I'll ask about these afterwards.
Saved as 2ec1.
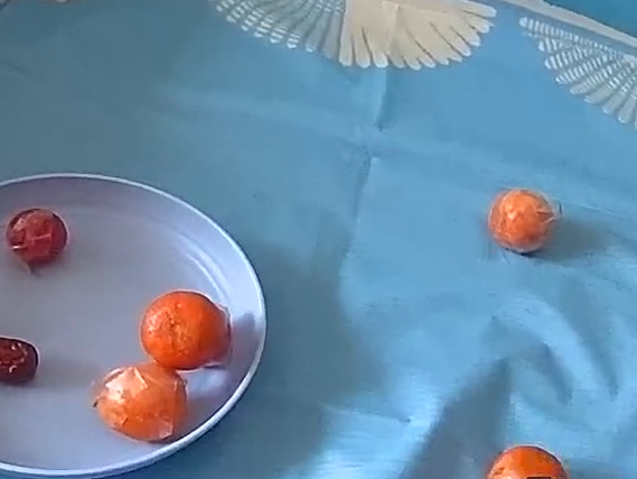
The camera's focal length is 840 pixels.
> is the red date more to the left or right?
Left.
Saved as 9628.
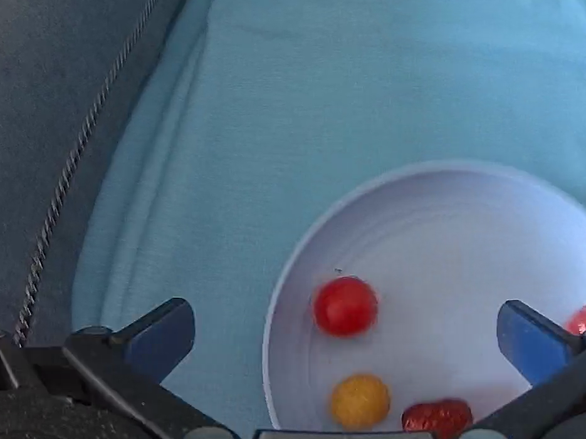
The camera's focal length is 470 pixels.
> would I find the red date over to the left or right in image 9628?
Right.
